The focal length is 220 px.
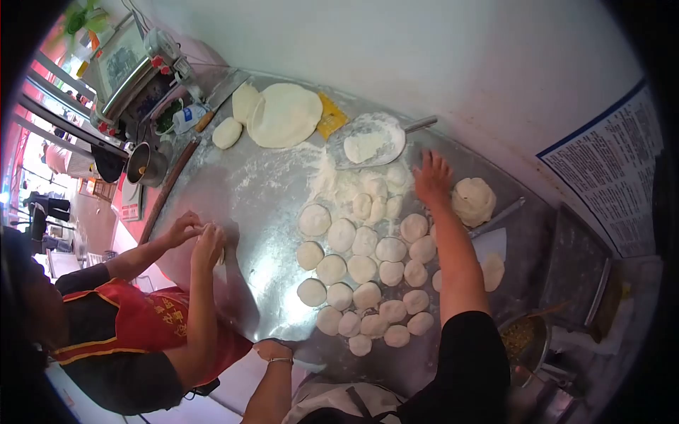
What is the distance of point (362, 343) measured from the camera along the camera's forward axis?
0.484 metres

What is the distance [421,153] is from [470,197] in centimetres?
17.9

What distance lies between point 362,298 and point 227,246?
15.46 inches

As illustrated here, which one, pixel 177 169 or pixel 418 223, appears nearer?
pixel 418 223

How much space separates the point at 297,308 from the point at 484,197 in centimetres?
57.4

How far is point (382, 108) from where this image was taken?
1.891ft

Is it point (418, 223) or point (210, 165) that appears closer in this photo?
point (418, 223)

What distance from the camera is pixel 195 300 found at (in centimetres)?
36.8

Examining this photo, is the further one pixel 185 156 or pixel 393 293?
pixel 185 156

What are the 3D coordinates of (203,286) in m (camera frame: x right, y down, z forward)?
(-0.289, 0.173, 0.390)

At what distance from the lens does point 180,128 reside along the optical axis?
21.96 inches

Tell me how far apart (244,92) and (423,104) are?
537 mm

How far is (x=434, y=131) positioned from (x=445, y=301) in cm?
47.8

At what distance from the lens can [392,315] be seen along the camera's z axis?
0.492 metres

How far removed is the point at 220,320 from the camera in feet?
1.760

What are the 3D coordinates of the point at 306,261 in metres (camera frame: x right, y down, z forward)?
(-0.072, 0.136, 0.533)

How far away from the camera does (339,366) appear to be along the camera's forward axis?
19.18 inches

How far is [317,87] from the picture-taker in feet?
2.012

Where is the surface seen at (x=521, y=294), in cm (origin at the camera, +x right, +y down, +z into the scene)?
(60.1, 28.5, 47.4)

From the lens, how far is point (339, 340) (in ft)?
1.656

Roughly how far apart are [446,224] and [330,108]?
44.0cm
